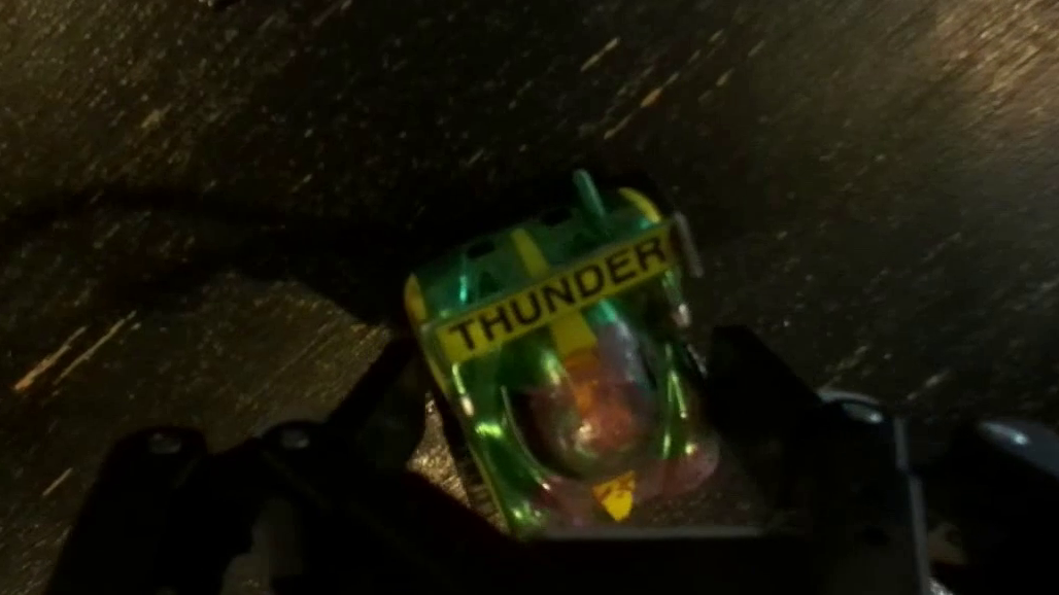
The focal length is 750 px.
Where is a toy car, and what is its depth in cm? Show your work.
Location: (547, 309)
Opposite edges: (523, 222), (652, 497)
Size in the image = sqrt((652 - 523)^2 + (497 - 222)^2) = 304 px
Actual size ≈ 6.3 cm
Distance = focal length * actual size / size in the image = 750 * 6.3 / 304 = 15.5 cm
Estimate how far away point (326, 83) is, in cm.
16.8
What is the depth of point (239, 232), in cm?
17.3
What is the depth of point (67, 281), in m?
0.172
